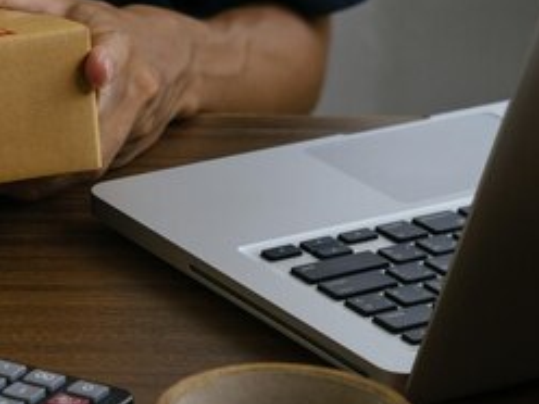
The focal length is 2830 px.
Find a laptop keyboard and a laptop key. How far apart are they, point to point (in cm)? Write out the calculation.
Laptop keyboard: pixel (379, 268), depth ≈ 101.8 cm
Laptop key: pixel (337, 268), depth ≈ 101.8 cm
Gap across the image ≈ 1.5 cm
Depth gap = 101.8 - 101.8 = 0.0 cm
Total distance = sqrt(gap across the image^2 + depth gap^2) = sqrt(1.5^2 + 0.0^2) = 1.5 cm
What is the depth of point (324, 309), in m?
0.986
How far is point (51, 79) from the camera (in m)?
1.096
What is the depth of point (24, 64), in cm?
109.1
